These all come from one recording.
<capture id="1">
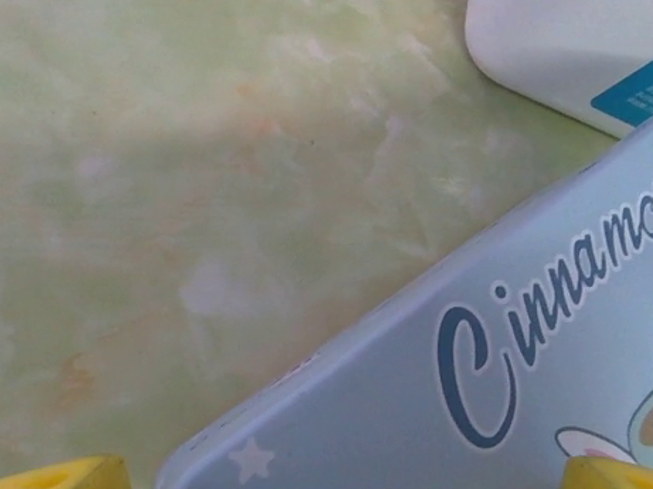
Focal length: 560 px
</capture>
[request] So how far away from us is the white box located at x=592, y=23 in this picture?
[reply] The white box located at x=592, y=23 sits about 172 millimetres away.
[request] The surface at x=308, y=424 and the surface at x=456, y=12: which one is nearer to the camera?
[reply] That would be the surface at x=308, y=424.
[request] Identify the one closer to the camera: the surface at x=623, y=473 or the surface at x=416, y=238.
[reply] The surface at x=623, y=473, by the look of it.
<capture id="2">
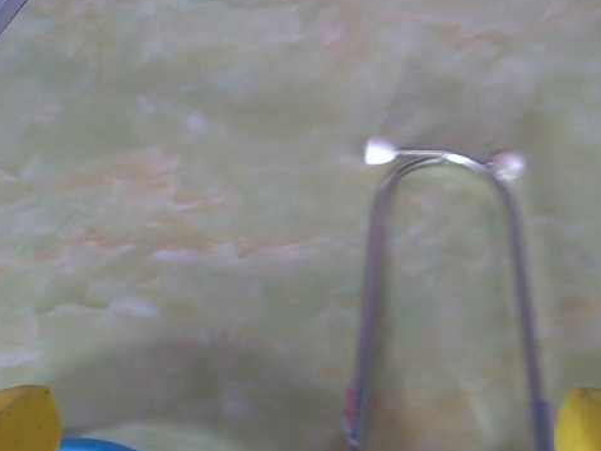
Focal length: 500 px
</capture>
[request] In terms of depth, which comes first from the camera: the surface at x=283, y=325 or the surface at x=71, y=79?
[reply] The surface at x=283, y=325 is closer to the camera.
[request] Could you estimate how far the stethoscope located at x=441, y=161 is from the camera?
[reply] Roughly 221 millimetres from the viewpoint.
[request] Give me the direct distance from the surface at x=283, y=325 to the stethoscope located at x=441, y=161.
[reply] Estimated: 101 millimetres.
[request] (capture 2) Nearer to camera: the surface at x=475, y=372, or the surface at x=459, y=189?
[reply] That would be the surface at x=475, y=372.
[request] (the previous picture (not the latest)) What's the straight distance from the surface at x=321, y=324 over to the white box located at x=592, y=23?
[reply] About 124 millimetres.
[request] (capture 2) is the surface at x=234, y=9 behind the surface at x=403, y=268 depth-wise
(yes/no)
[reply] Yes
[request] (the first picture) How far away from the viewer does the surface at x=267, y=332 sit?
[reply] I'd say 158 millimetres.
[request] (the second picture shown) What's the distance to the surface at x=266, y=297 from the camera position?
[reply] 194 millimetres or so.
